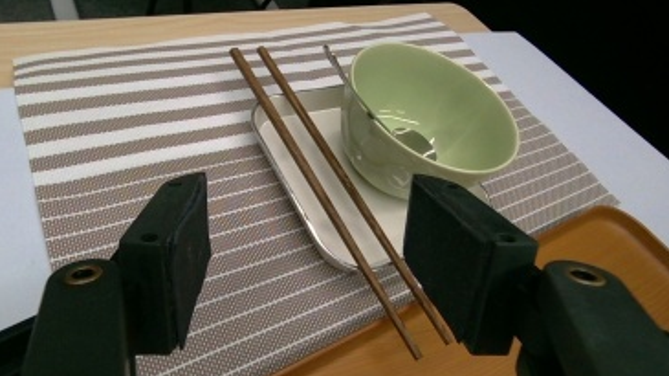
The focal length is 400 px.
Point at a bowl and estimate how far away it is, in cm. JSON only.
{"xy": [429, 99], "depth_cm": 31.0}
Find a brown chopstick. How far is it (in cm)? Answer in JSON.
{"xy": [242, 65], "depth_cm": 30.4}
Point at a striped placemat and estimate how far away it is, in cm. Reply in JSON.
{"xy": [134, 112], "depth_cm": 27.9}
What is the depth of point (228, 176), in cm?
26.9
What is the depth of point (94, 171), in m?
0.245
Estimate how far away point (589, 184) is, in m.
0.368
